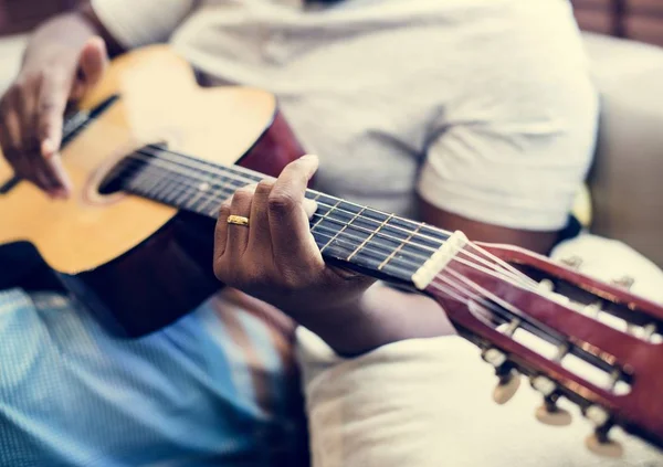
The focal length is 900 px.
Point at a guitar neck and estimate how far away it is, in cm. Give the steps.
Position in the image: (329, 222)
Edges: (120, 162), (429, 255)
Size in the image = √((429 − 120)² + (255 − 162)²) = 323 px
Actual size ≈ 28.9 cm
Distance from the camera = focal length × actual size / size in the image = 900 × 28.9 / 323 = 80.5 cm
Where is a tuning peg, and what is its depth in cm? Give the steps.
Position in the image: (503, 375)
Edges: (493, 348), (509, 400)
Size in the image = √((509 − 493)² + (400 − 348)²) = 54 px
Actual size ≈ 4.2 cm
Distance from the camera = focal length × actual size / size in the image = 900 × 4.2 / 54 = 70.0 cm
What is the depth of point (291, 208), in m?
0.750
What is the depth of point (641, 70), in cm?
107.7
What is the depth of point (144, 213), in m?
0.989
